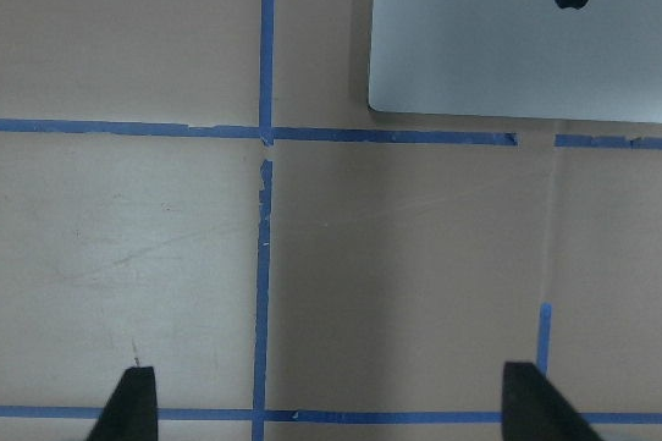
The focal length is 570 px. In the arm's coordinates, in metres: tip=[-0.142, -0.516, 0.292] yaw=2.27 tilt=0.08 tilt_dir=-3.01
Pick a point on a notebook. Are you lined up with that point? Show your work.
Notebook: pixel (498, 25)
Spot straight below the gripper: (284, 225)
Error right in the image ≈ 0.172 m
Error up in the image ≈ 0.157 m
Image right, in the arm's axes = (cos(yaw), sin(yaw)) = (cos(2.27), sin(2.27)) = (-0.644, 0.765)
Image up, in the arm's axes = (-sin(yaw), cos(yaw)) = (-0.765, -0.644)
Move = error right × image right + error up × image up = 0.172 × (-0.644, 0.765) + 0.157 × (-0.765, -0.644) = (-0.231, 0.030) m
New position = tip + move = (-0.142, -0.516) + (-0.231, 0.030) = (-0.373, -0.486) m
Length of the move = √((-0.231)² + 0.030²) = 0.233 m
Lined up (within 0.02 m)? 0.233 ≥ 0.02, so no
